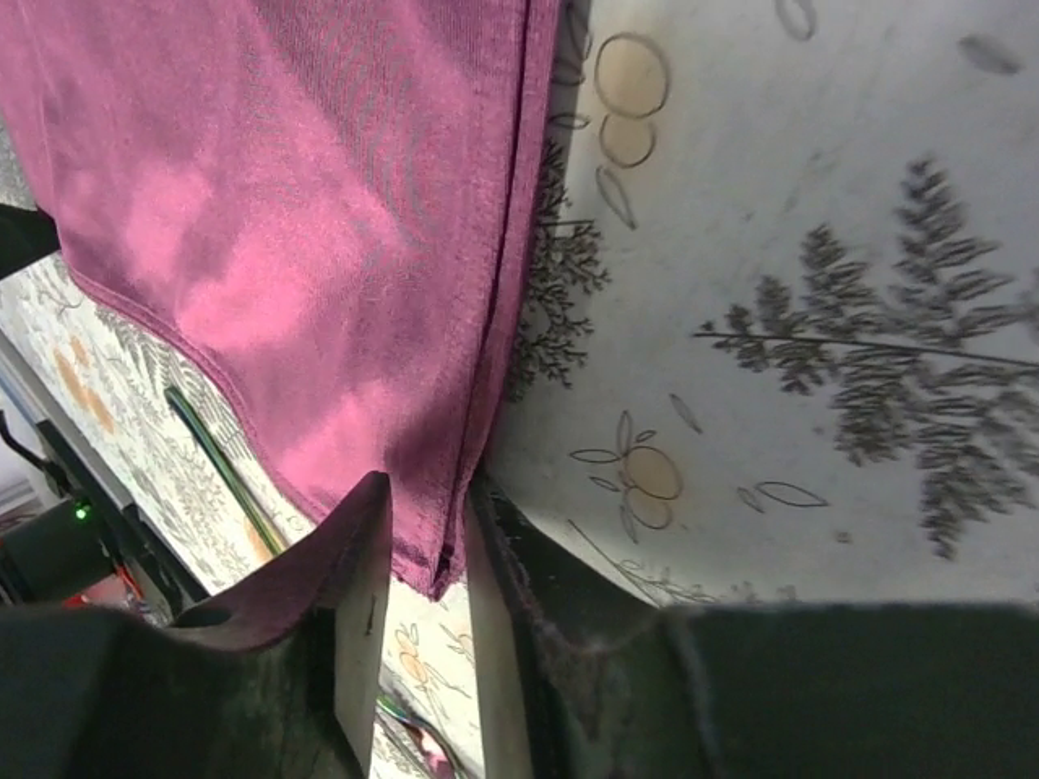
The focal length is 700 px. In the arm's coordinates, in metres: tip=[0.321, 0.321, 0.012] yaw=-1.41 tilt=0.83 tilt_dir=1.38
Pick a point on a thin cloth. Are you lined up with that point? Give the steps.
Thin cloth: at (280, 146)
Where the gripper would land if lowered vertically: (433, 480)
Gap right in the image ≈ -0.049 m
Gap up in the image ≈ 0.059 m
Image right, in the arm's axes = (cos(yaw), sin(yaw)) = (cos(-1.41), sin(-1.41)) = (0.160, -0.987)
Image up, in the arm's axes = (-sin(yaw), cos(yaw)) = (0.987, 0.160)
Move = gap right × image right + gap up × image up = -0.049 × (0.160, -0.987) + 0.059 × (0.987, 0.160) = (0.050, 0.058) m
Goal = tip + move = (0.321, 0.321) + (0.050, 0.058) = (0.371, 0.379) m
Length of the move = √(0.050² + 0.058²) = 0.077 m
Lined up (within 0.02 m)? 0.077 ≥ 0.02, so no
